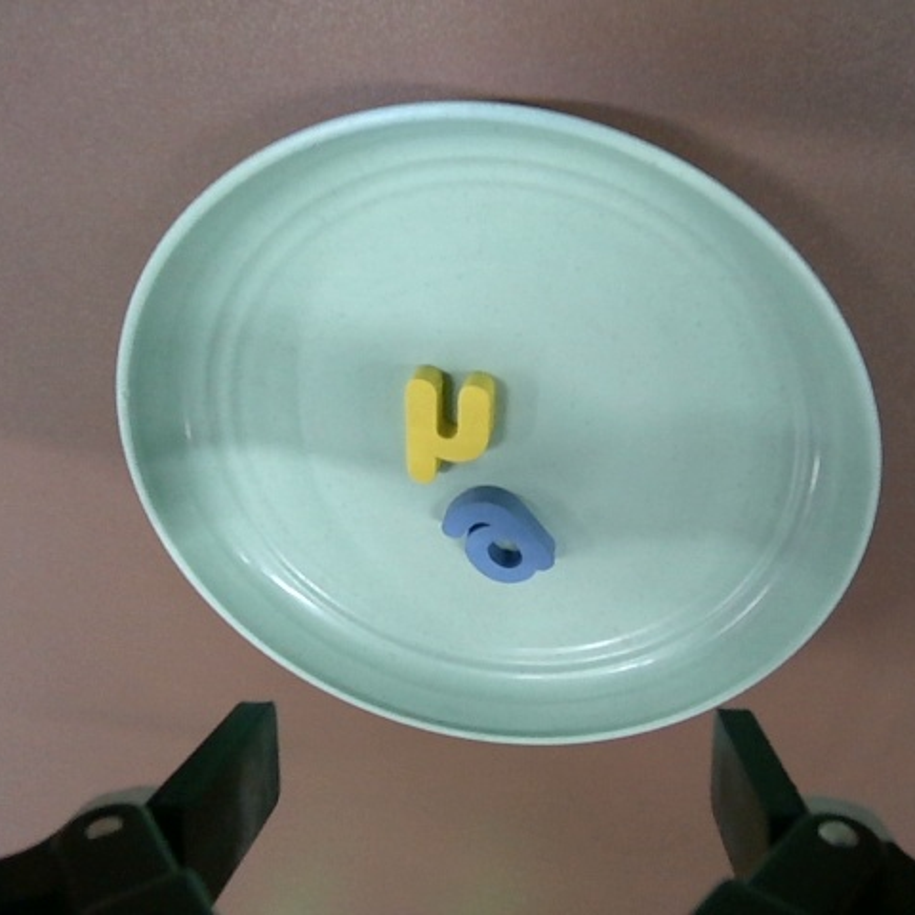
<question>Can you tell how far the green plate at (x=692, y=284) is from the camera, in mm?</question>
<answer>178mm</answer>
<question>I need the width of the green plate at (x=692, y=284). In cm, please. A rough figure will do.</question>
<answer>19cm</answer>
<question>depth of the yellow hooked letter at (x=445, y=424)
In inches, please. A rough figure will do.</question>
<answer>8in</answer>
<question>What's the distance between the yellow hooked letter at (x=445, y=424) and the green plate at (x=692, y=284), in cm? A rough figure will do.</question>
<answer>8cm</answer>
